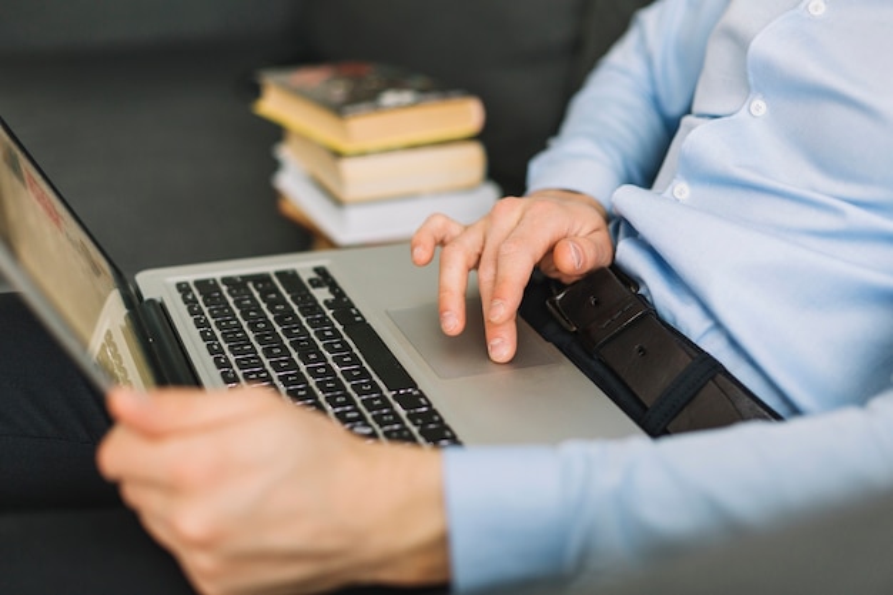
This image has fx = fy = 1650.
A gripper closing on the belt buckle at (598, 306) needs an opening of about 44 mm.
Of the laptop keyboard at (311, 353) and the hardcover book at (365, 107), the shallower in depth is the laptop keyboard.
